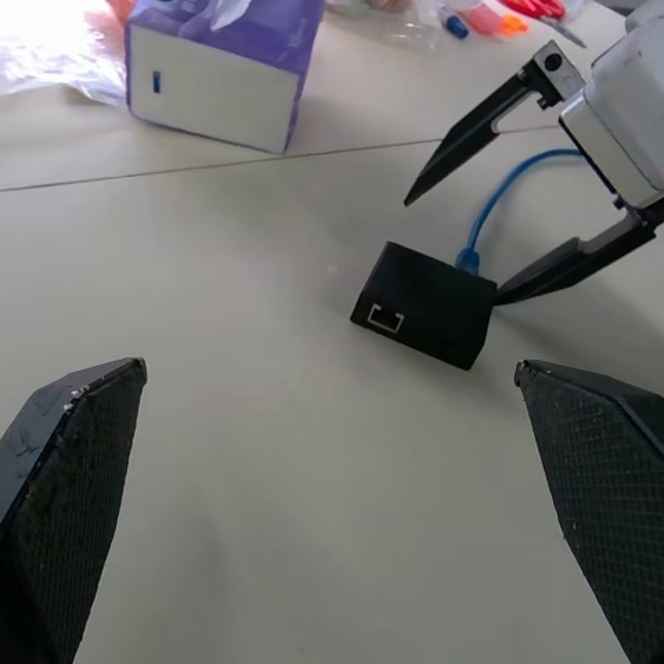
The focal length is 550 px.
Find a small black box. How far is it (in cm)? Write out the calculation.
Position in the image: (428, 305)
Edges: (369, 280), (486, 329)
Apparent size = √((486 − 369)² + (329 − 280)²) = 127 px
Real size ≈ 4.9 cm
Depth = focal length × real size ÷ apparent size = 550 × 4.9 ÷ 127 = 21.2 cm
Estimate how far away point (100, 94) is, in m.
0.279
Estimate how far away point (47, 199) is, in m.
0.226
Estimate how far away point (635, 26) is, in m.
0.161
